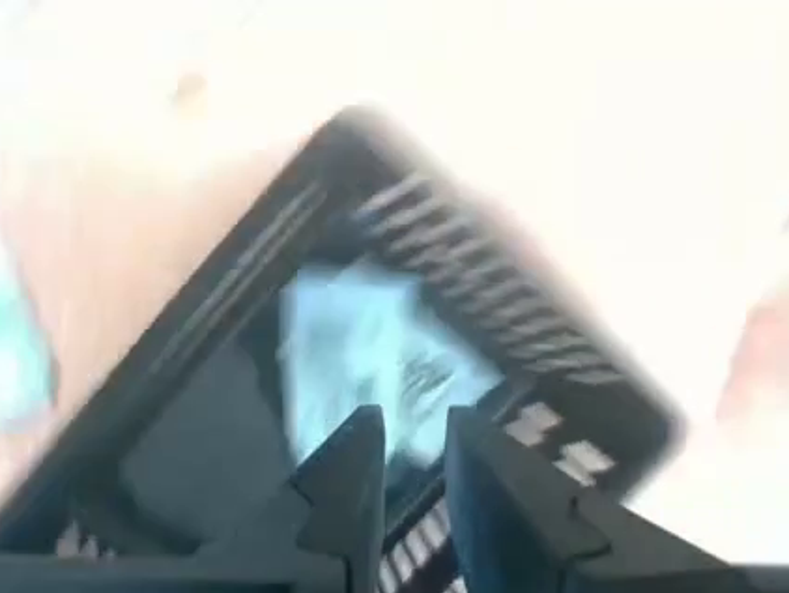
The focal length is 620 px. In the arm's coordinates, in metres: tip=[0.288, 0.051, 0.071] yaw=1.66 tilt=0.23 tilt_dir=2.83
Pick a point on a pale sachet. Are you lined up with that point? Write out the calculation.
Pale sachet: at (356, 365)
Where the gripper would land: (365, 357)
Offset right in the image ≈ -0.003 m
Offset up in the image ≈ -0.003 m
Image right, in the arm's axes = (cos(yaw), sin(yaw)) = (cos(1.66), sin(1.66)) = (-0.089, 0.996)
Image up, in the arm's axes = (-sin(yaw), cos(yaw)) = (-0.996, -0.089)
Move = offset right × image right + offset up × image up = -0.003 × (-0.089, 0.996) + (-0.003) × (-0.996, -0.089) = (0.003, -0.003) m
New position = tip + move = (0.288, 0.051) + (0.003, -0.003) = (0.291, 0.048) m
Length of the move = √(0.003² + (-0.003)²) = 0.004 m
Lined up (within 0.02 m)? 0.004 < 0.02, so yes
